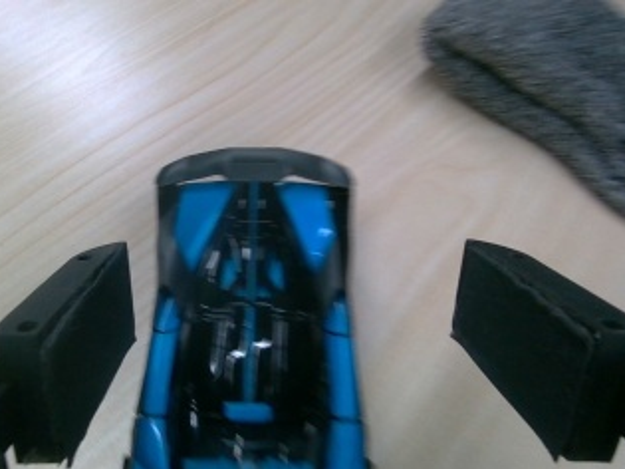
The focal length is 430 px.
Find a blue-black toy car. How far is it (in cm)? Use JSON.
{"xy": [250, 402], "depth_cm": 11.5}
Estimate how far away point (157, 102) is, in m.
0.214
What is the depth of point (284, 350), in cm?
12.0
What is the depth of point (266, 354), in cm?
12.0
